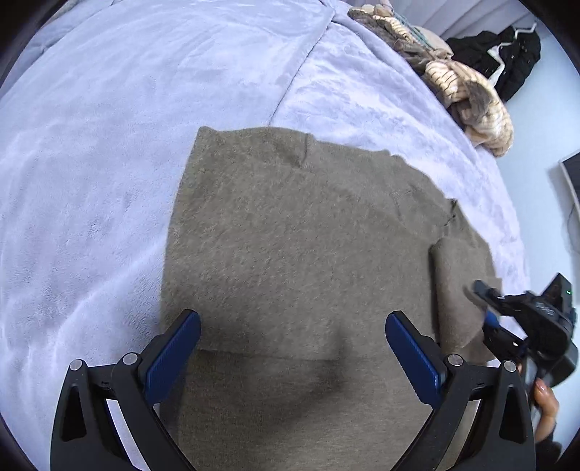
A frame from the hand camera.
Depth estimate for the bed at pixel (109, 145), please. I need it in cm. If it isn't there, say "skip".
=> 13.1 cm
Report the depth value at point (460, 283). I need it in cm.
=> 19.6 cm
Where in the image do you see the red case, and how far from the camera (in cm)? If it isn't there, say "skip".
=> skip
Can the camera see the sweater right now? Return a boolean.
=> true
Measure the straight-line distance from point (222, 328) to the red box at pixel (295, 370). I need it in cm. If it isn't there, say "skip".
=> skip
